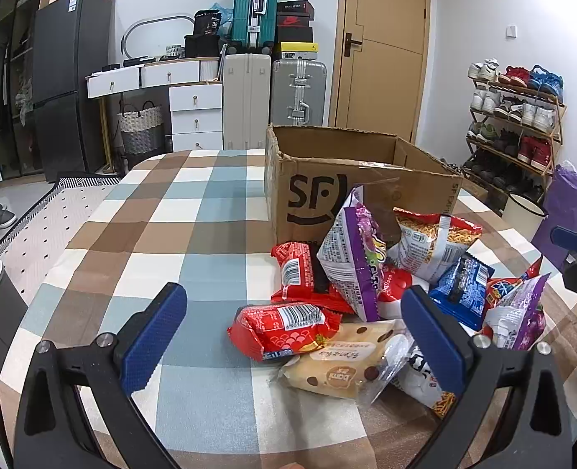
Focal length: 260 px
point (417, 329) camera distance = 0.3ft
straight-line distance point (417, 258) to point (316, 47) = 7.6ft
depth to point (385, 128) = 9.2ft
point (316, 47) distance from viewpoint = 6.0ft
